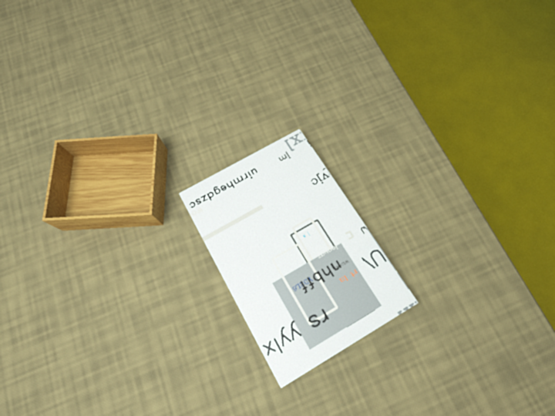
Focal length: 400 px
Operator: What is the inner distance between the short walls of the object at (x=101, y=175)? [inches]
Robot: 3.4 inches
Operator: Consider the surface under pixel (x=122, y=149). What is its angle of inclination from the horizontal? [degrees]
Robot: 89 deg
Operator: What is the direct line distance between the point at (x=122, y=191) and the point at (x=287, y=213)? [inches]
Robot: 6.0 inches
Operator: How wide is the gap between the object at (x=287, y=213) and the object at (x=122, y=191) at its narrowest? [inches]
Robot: 0.6 inches
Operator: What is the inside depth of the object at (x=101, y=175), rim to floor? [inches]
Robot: 1.1 inches
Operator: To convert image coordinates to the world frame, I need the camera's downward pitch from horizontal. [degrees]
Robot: 71 deg
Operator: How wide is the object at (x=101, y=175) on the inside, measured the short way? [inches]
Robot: 2.8 inches
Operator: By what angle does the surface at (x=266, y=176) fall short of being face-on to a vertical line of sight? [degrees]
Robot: 0 deg
